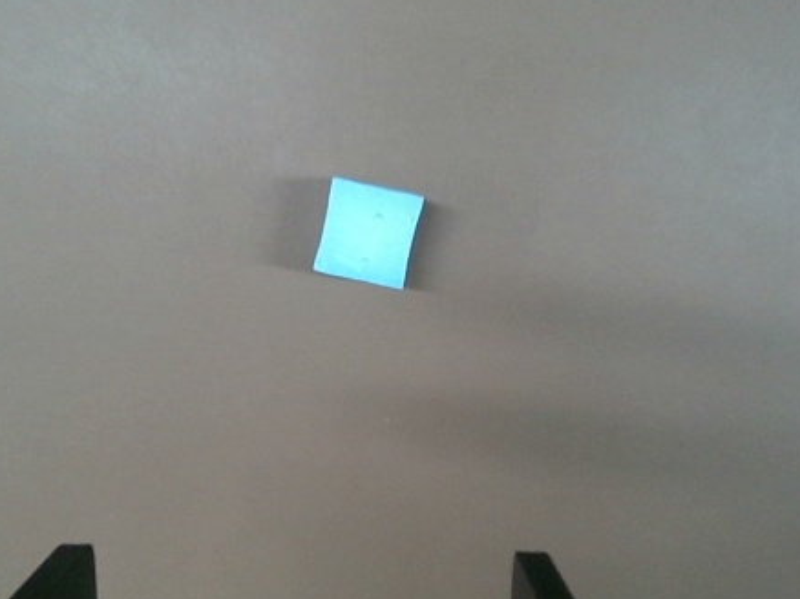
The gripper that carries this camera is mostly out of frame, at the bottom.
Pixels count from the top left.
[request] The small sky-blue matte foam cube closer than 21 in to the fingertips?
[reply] yes
